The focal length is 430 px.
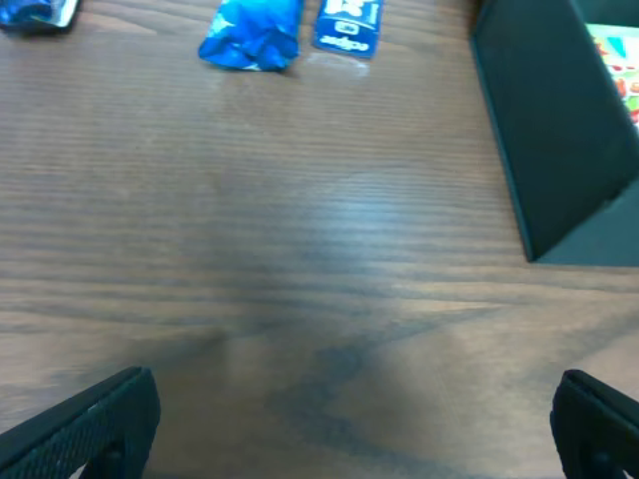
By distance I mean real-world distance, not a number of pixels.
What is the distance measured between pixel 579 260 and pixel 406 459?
0.133 m

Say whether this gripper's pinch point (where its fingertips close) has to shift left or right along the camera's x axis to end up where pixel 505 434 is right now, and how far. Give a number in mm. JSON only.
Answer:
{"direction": "right", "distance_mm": 72}

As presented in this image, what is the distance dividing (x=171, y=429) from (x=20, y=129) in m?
0.165

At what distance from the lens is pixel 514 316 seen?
0.201m

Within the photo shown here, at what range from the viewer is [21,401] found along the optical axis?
0.544 ft

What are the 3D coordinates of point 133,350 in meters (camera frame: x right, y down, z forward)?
(-0.074, 0.044, 0.178)

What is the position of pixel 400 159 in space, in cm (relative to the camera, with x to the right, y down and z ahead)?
(4.5, -4.5, 24.0)

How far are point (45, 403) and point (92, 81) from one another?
0.166 m

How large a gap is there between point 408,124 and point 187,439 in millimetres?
197

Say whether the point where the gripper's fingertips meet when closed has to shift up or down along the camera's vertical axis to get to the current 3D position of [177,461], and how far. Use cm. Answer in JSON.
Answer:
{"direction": "down", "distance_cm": 4.7}

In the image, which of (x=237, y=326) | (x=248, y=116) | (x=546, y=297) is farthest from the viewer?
(x=248, y=116)

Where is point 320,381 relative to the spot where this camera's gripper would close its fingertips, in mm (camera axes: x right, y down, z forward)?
(-6, 25, 84)

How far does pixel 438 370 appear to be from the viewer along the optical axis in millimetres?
186

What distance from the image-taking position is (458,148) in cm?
24.9

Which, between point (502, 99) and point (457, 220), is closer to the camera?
point (457, 220)

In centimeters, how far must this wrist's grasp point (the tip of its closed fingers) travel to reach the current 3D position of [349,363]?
9.1

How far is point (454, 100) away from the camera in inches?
10.54

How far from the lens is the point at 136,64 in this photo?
25.2 centimetres

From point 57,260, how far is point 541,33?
0.839 ft

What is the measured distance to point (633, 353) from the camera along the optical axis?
0.649ft

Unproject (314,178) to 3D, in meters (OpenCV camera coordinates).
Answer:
(-0.002, -0.032, 0.227)

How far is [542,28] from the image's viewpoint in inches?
8.43

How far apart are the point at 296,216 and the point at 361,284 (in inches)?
1.84

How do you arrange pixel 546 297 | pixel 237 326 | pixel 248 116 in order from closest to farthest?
pixel 237 326 → pixel 546 297 → pixel 248 116

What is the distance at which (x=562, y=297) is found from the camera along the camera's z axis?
209 millimetres

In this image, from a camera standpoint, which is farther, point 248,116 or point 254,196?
point 248,116
